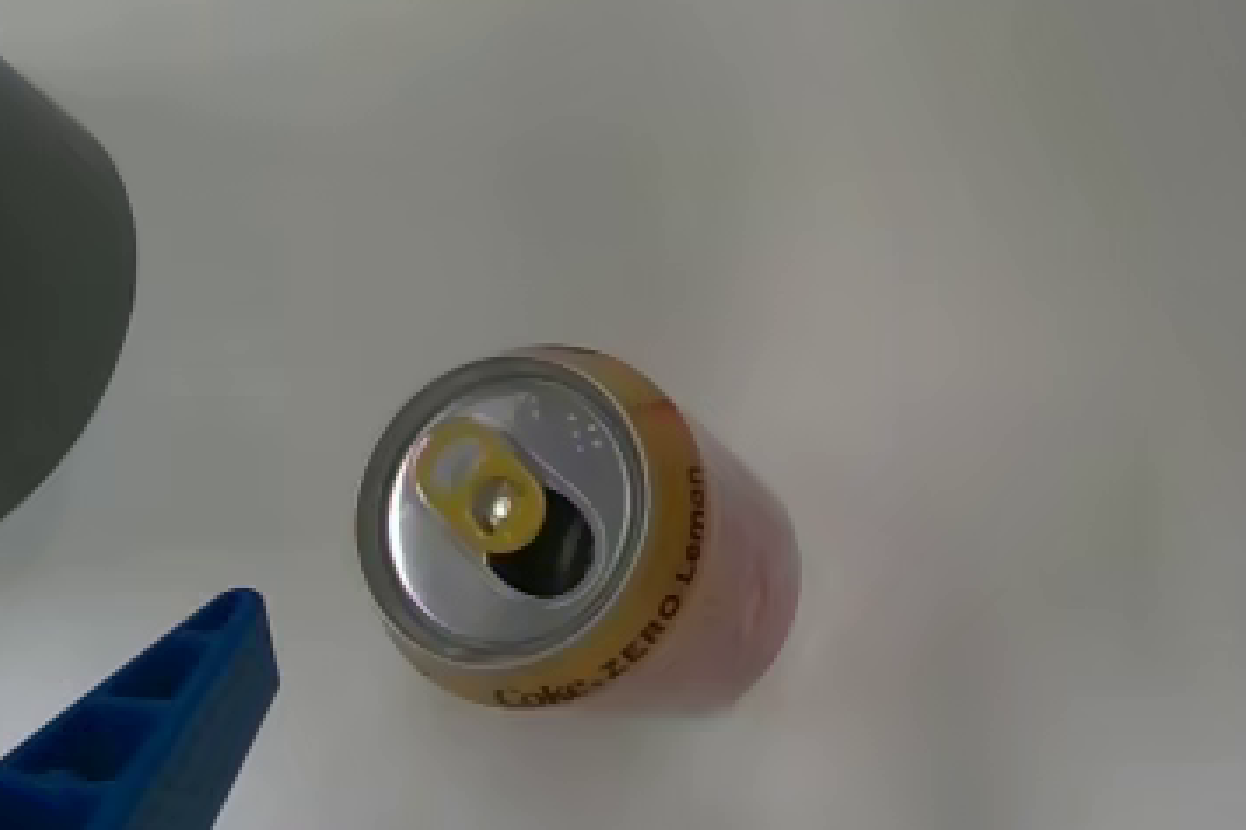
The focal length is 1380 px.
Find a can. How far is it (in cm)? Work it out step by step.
Location: (544, 527)
Endpoints: (577, 351), (577, 698)
Size in the image = 698 − 351 = 347 px
True size ≈ 6.0 cm
Distance from the camera = focal length × true size ÷ size in the image = 1380 × 6.0 ÷ 347 = 23.9 cm
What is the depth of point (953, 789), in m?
0.326
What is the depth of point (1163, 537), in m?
0.337
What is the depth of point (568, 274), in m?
0.390
